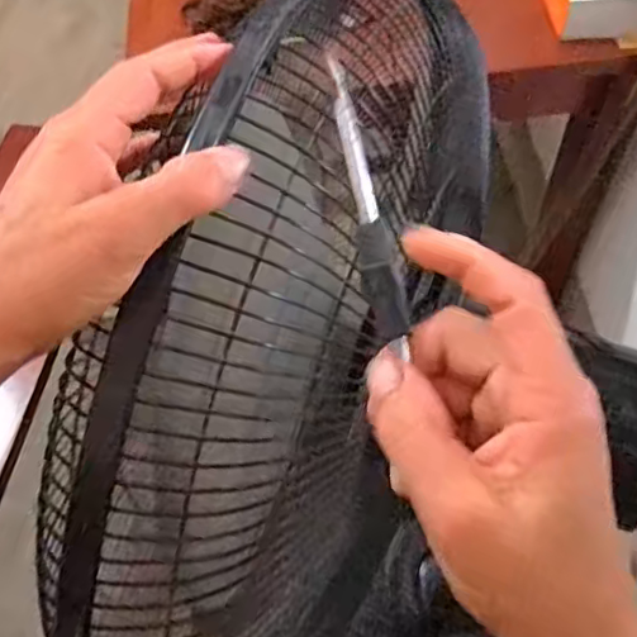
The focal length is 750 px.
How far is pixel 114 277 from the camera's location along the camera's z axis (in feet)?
0.83

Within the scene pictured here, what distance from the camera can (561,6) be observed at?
2.850 feet

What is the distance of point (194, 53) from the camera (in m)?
0.28

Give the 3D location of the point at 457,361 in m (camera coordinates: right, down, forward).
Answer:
(0.047, 0.013, 0.258)

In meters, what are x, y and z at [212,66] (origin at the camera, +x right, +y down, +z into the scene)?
(-0.043, -0.101, 0.287)

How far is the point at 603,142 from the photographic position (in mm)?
970

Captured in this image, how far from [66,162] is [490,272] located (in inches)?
5.83

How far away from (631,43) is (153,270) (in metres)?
0.79

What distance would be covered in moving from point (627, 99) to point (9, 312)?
0.88 meters

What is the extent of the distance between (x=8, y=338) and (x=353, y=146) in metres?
0.13

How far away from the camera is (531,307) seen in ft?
0.76

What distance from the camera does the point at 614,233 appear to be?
1.10m

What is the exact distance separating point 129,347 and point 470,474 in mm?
125

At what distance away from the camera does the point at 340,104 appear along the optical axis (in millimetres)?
261

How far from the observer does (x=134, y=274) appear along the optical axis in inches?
10.32

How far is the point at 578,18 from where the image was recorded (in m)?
0.85

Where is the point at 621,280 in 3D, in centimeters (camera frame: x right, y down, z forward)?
(45.7, -6.1, 112.5)
